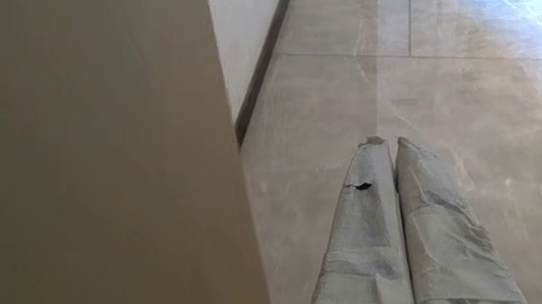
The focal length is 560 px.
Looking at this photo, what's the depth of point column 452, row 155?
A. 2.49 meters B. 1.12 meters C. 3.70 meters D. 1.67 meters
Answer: B
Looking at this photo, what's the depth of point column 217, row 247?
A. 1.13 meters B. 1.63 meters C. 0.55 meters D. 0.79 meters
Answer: C
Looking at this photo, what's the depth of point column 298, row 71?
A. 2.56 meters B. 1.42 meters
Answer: B
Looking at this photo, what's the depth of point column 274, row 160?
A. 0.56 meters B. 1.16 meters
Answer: B
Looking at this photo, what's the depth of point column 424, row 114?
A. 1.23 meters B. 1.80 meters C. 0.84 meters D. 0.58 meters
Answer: A
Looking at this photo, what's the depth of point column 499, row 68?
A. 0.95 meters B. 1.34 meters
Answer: B
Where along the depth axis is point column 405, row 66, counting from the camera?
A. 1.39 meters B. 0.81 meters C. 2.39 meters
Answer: A
